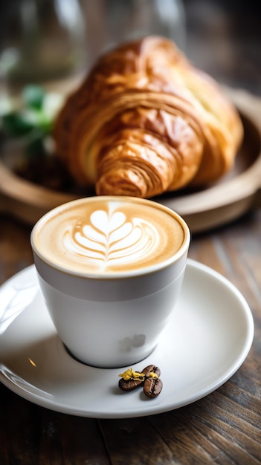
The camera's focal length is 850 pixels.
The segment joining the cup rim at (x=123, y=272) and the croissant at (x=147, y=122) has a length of 19 cm.
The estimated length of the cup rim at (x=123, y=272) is 8 cm.
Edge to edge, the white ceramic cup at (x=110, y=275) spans 9 cm.
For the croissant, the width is 11 cm.
